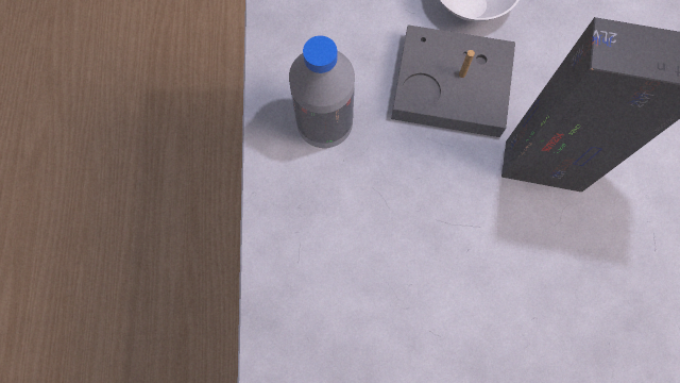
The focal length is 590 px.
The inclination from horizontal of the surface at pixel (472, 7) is 0°.
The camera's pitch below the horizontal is 73°.
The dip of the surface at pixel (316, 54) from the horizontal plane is 0°.
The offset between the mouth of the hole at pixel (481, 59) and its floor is 0.6 cm.
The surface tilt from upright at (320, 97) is 31°.
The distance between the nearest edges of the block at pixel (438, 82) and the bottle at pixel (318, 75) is 4.3 cm.
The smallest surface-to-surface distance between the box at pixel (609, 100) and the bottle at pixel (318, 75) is 17.1 cm.
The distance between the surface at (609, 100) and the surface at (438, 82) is 22.7 cm.
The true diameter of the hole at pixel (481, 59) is 1.2 cm.
